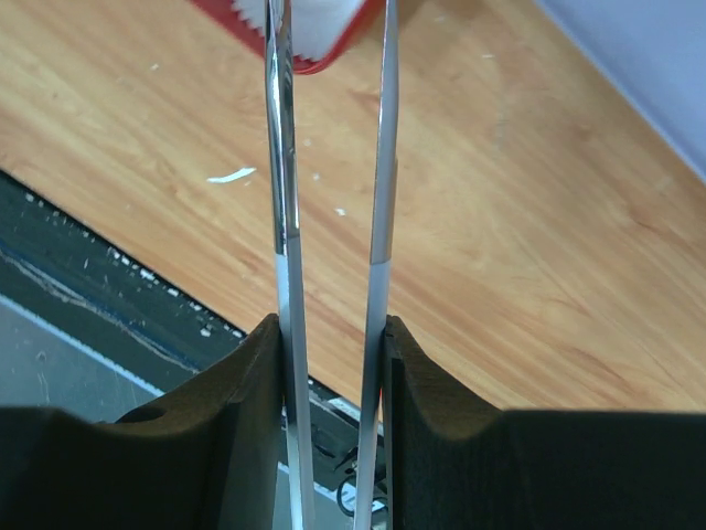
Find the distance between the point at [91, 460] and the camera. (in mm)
38
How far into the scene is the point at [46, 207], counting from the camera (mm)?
342
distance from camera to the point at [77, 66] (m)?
0.276
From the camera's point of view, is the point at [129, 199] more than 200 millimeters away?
yes
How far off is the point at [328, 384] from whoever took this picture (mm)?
387
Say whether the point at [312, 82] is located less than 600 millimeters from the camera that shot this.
yes
